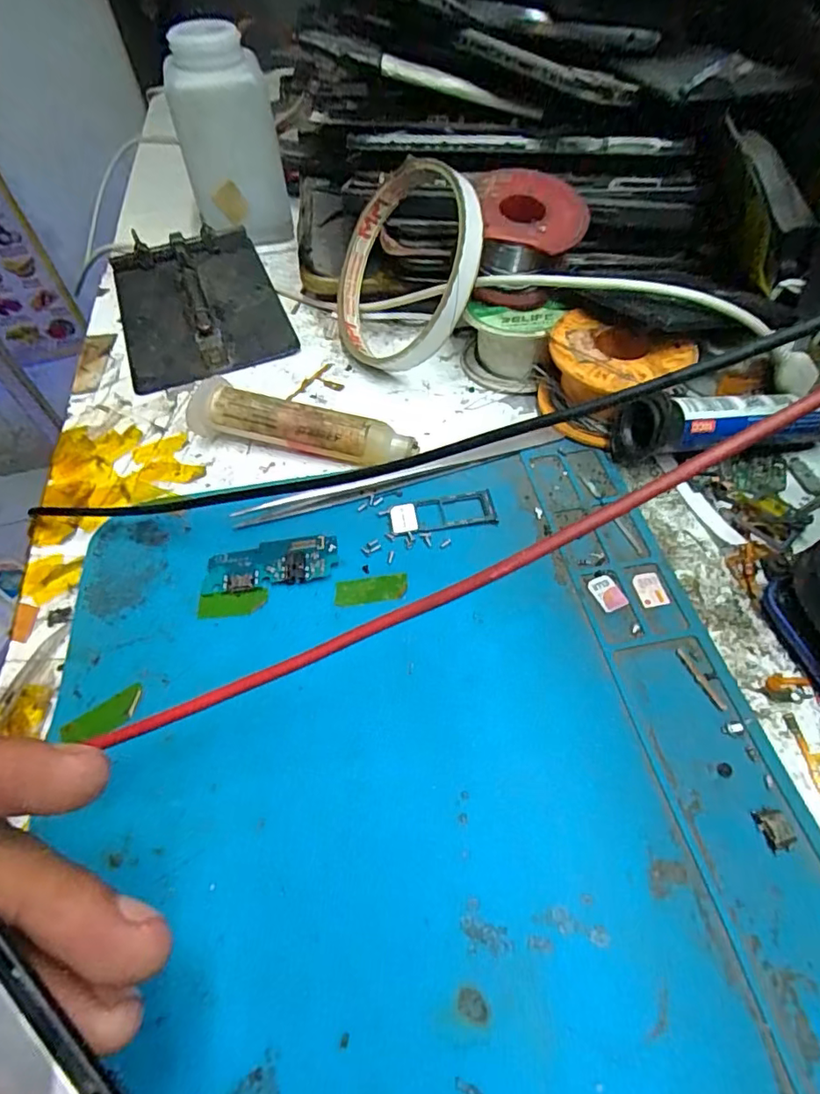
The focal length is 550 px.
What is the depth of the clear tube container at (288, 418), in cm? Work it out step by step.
Opposite edges: (188, 402), (418, 447)
True span ≈ 9.3 cm
Span in pixels = √((418 − 188)² + (447 − 402)²) = 234 px
Depth = focal length × true span ÷ span in pixels = 550 × 9.3 ÷ 234 = 21.9 cm
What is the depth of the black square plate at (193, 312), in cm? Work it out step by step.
Opposite edges: (121, 326), (274, 287)
True span ≈ 8.3 cm
Span in pixels = √((274 − 121)² + (326 − 287)²) = 158 px
Depth = focal length × true span ÷ span in pixels = 550 × 8.3 ÷ 158 = 28.9 cm
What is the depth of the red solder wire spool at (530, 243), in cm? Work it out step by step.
Opposite edges: (526, 169), (526, 310)
True span ≈ 5.9 cm
Span in pixels = 310 − 169 = 141 px
Depth = focal length × true span ÷ span in pixels = 550 × 5.9 ÷ 141 = 23.0 cm
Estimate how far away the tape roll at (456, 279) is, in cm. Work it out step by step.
Opposite edges: (445, 163), (376, 370)
True span ≈ 9.4 cm
Span in pixels = √((445 − 376)² + (370 − 163)²) = 218 px
Depth = focal length × true span ÷ span in pixels = 550 × 9.4 ÷ 218 = 23.7 cm
